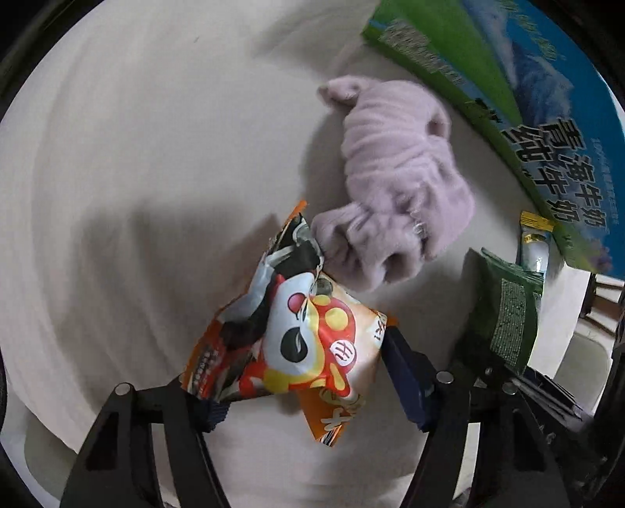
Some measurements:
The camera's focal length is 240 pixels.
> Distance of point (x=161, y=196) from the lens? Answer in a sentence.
It's about 4.0 inches away.
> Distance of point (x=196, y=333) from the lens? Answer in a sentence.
It's about 4.3 inches away.
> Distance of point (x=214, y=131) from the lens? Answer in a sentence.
It's about 4.1 inches away.
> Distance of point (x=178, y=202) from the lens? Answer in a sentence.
It's about 4.1 inches away.
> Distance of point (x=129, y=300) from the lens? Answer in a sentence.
It's about 4.0 inches away.
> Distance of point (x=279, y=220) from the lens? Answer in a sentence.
It's about 4.4 inches away.
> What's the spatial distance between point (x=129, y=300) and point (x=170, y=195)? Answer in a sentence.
They're about 2.4 inches apart.
